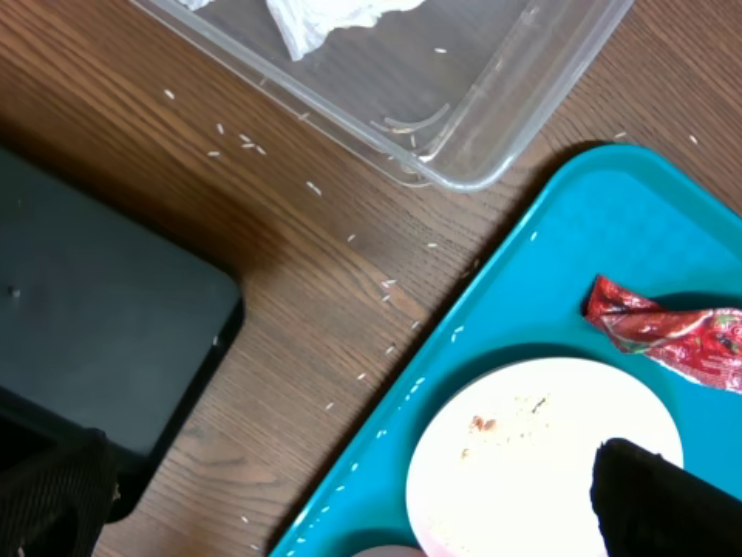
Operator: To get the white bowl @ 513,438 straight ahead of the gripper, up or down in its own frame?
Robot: Down.
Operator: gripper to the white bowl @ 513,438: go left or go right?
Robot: Right.
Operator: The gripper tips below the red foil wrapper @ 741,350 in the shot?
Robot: Yes.
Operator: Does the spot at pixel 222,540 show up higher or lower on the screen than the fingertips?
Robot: Lower.
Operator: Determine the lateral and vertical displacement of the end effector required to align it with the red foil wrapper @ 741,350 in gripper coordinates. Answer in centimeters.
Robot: 23.5 cm right, 10.0 cm down.
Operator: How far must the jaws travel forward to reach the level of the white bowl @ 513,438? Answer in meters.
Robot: About 0.187 m.
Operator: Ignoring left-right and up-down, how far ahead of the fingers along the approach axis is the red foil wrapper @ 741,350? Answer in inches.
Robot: About 7.2 in.
